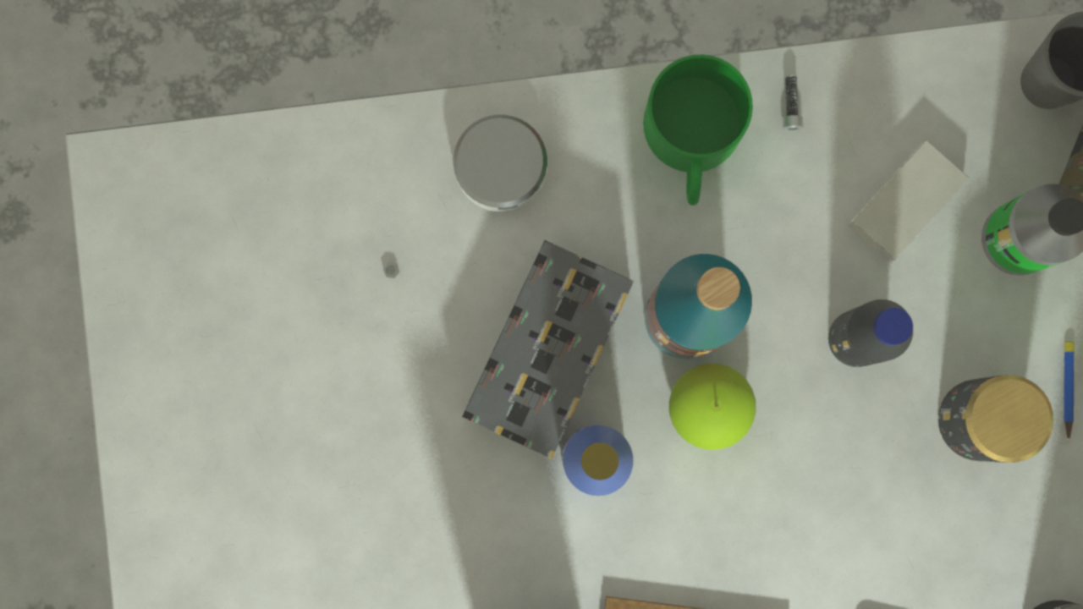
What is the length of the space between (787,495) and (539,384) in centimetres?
25.2

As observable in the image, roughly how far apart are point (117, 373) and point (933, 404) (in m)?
0.74

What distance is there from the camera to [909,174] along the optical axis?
1.49 metres

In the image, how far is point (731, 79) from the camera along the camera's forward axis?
1474 mm

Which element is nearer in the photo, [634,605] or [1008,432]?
[1008,432]

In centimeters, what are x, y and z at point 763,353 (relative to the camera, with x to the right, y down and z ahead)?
(20.2, 4.5, 150.7)

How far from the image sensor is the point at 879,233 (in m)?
1.49

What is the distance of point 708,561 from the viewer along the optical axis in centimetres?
149.2

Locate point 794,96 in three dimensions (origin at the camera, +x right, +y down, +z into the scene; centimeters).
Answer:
(23.1, -19.0, 151.1)

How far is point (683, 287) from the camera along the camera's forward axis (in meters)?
1.29

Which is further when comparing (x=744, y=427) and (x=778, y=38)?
(x=778, y=38)

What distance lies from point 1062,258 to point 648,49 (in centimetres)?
100.8

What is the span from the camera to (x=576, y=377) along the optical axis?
4.738 ft

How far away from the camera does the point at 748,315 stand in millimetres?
1319

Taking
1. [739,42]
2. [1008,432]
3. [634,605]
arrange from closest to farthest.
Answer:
[1008,432], [634,605], [739,42]

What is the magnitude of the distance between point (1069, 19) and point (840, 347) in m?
0.34

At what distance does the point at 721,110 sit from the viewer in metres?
1.52
